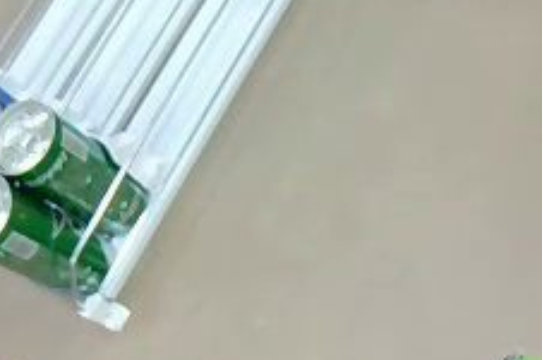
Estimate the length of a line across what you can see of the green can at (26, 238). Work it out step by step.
Physical span ≈ 4.7 cm
Edges: (12, 266), (45, 202)
Apparent span = √((45 − 12)² + (266 − 202)²) = 72 px
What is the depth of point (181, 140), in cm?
65.4
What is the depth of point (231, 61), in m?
0.669
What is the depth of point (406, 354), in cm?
54.0
